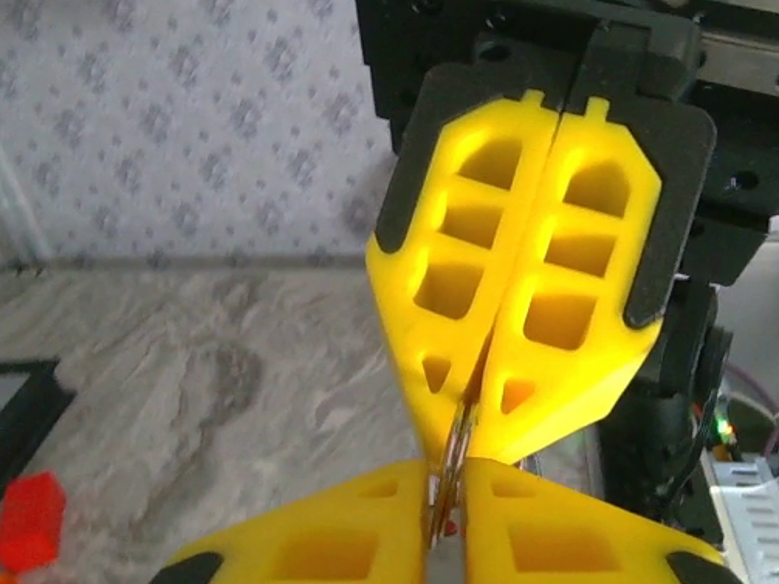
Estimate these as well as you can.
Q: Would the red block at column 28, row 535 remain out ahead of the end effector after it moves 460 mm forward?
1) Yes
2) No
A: 2
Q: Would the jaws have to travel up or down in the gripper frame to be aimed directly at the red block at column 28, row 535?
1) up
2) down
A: 2
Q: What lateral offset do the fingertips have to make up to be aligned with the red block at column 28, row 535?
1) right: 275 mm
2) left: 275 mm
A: 2
